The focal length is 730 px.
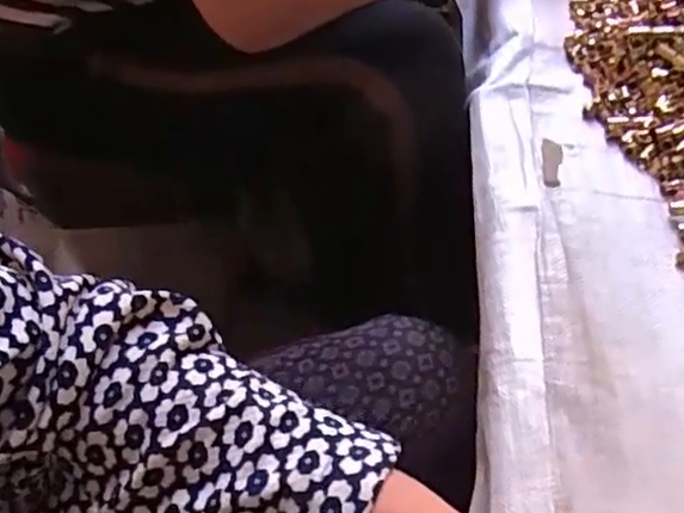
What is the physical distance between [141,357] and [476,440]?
0.212 m

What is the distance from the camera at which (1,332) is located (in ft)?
0.959

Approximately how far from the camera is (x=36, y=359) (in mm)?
306

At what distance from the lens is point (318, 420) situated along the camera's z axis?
1.078 feet

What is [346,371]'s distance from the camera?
44.2 cm

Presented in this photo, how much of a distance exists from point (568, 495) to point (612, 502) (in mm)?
21

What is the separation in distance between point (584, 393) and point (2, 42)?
533 mm

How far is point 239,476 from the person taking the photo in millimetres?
307

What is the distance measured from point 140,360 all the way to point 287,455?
77 millimetres

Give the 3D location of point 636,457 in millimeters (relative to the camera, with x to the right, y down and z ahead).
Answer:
(146, 100, 376)

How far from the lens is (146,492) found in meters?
0.321

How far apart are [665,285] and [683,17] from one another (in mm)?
222

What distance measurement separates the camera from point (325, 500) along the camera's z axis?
11.77 inches

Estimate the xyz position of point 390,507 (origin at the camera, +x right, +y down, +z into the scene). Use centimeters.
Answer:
(1.9, 9.9, 29.5)

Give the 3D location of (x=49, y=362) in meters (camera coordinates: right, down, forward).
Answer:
(-0.124, 0.044, 0.307)

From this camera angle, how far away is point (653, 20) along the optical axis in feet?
1.794

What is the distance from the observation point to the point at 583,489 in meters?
0.366
